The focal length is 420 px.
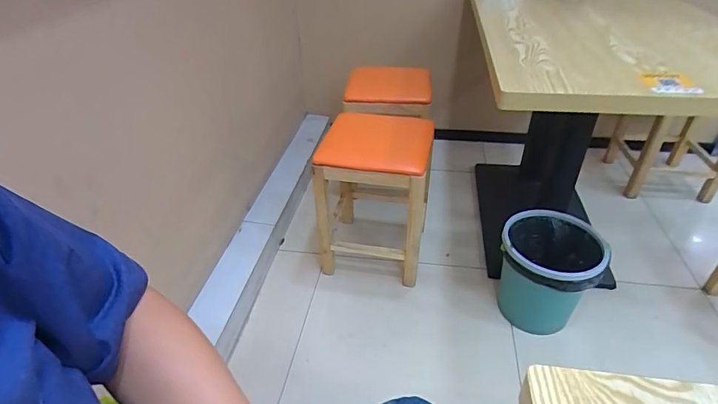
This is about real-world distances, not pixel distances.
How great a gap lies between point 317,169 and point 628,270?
137.6 centimetres

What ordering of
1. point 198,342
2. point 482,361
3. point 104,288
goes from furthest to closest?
point 482,361
point 198,342
point 104,288

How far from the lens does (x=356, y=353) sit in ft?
3.766

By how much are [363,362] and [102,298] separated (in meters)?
0.912

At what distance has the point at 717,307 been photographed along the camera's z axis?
1.302m

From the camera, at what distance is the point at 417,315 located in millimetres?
1278

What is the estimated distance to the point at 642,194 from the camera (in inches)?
72.28

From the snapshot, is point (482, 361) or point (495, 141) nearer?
point (482, 361)

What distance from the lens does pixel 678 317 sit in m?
1.312

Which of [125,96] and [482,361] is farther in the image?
[125,96]

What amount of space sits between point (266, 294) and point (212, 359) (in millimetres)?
998

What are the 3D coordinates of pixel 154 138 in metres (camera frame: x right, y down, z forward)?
(-0.647, -0.200, 1.331)

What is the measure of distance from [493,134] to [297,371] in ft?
5.018

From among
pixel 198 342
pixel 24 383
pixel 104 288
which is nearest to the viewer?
pixel 24 383

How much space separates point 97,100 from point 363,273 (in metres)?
1.031

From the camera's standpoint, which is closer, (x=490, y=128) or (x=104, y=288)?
(x=104, y=288)

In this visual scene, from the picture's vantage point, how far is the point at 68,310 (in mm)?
274

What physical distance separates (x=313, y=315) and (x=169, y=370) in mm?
932

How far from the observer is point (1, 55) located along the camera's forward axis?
1428mm

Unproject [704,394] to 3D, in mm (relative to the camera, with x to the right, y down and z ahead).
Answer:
(244, 136, 298)

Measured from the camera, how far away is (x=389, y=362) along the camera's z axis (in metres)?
1.131

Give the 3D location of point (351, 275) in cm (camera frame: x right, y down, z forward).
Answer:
(-2.5, 24.1, 138.0)

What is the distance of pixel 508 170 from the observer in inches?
77.12
